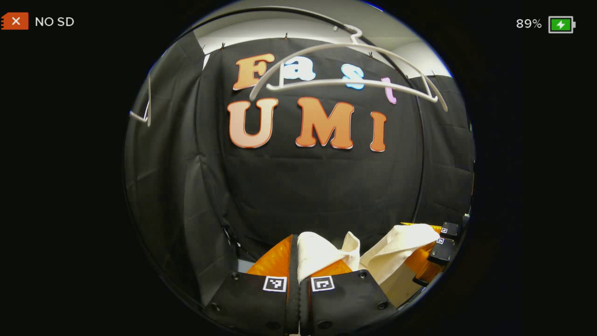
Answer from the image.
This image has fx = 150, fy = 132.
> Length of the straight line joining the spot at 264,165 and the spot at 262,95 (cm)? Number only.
44.2
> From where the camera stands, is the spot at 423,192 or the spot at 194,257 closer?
spot at 194,257
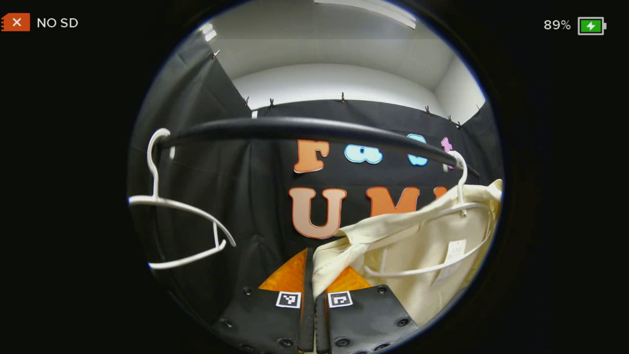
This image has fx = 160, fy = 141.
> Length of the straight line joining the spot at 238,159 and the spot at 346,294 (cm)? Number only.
100.7
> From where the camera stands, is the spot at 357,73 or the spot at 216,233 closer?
spot at 216,233
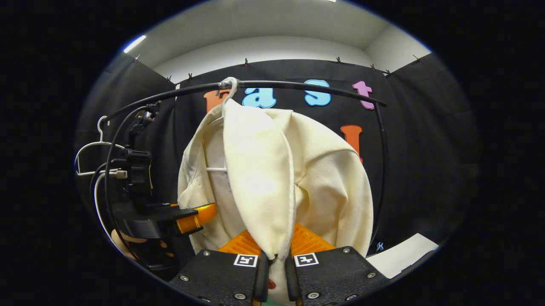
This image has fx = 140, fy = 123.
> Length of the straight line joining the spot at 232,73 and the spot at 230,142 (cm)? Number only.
120.1
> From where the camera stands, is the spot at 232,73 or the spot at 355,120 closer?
spot at 355,120
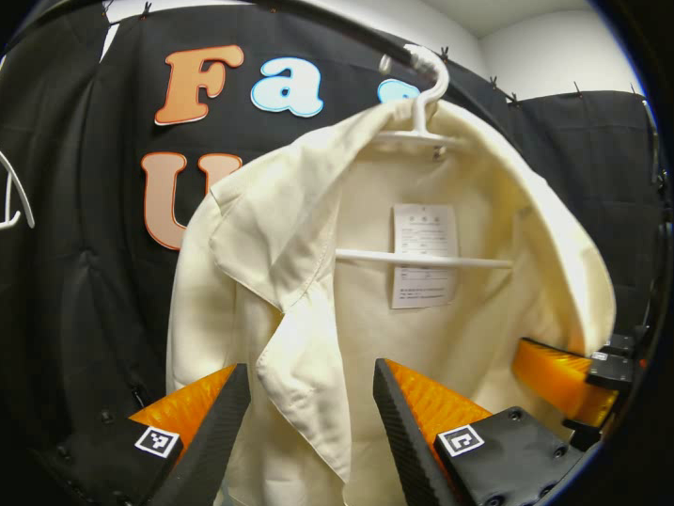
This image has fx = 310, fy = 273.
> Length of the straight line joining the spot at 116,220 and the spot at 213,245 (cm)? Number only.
79.5
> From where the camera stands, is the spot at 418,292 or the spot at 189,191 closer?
spot at 418,292
